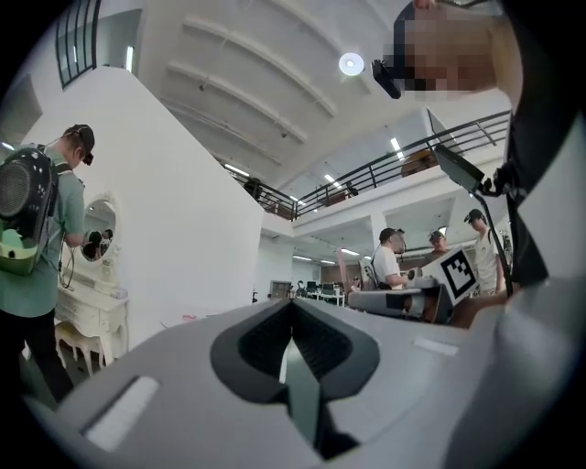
Question: What distance separates the spot at (238,299) from the camera?
Answer: By my estimate, the spot at (238,299) is 1.37 metres from the camera.

Question: Work out how far the spot at (241,221) is from the camera's viewpoint.
Answer: The spot at (241,221) sits 1.59 metres from the camera.

Question: How far does the spot at (240,140) lie from the point of view of this shot?
Answer: The camera sees the spot at (240,140) at a depth of 4.70 metres.

Question: Need the farther of the spot at (267,113) and the spot at (212,252) from the camera.
Answer: Comparing the spot at (212,252) and the spot at (267,113), the more distant object is the spot at (267,113).

Question: How far does the camera sit from the spot at (270,176)?
Answer: Relative to the camera, the spot at (270,176) sits at a depth of 6.22 metres.

Question: Tell me the distance from the camera to the spot at (241,140).
Answer: The spot at (241,140) sits 4.70 metres from the camera.

Question: What's the as-the-crow-flies distance from the spot at (212,252) to the spot at (270,176)?
Answer: The spot at (212,252) and the spot at (270,176) are 5.72 metres apart.

